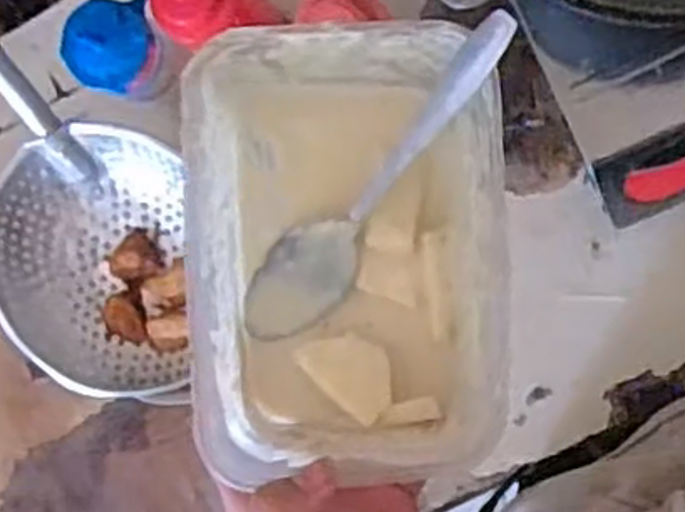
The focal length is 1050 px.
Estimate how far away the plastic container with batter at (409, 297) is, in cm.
41.7
